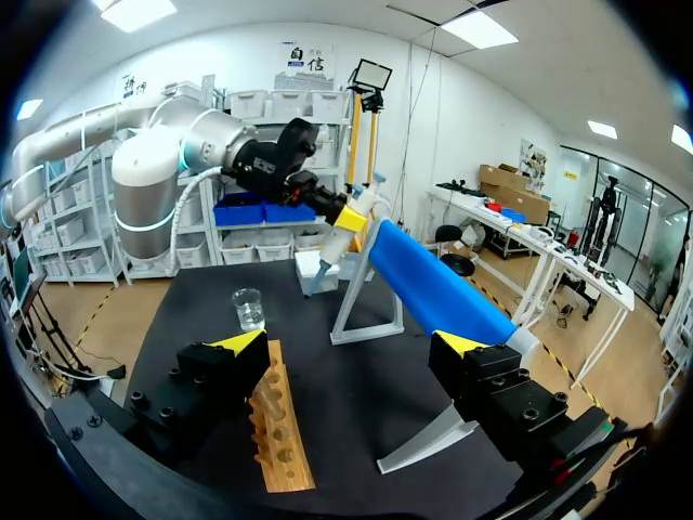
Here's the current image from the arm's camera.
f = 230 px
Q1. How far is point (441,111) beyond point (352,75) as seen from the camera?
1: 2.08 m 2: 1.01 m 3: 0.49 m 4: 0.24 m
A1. 2

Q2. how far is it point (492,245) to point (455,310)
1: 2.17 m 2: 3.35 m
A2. 2

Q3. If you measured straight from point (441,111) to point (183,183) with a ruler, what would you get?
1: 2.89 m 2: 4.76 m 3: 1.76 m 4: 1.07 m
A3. 1

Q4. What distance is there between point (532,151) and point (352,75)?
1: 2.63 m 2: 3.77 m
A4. 2

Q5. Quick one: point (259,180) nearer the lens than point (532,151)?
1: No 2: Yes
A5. 2

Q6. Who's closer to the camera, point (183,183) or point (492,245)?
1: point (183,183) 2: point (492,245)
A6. 1

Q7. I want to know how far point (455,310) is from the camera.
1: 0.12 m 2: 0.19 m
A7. 2

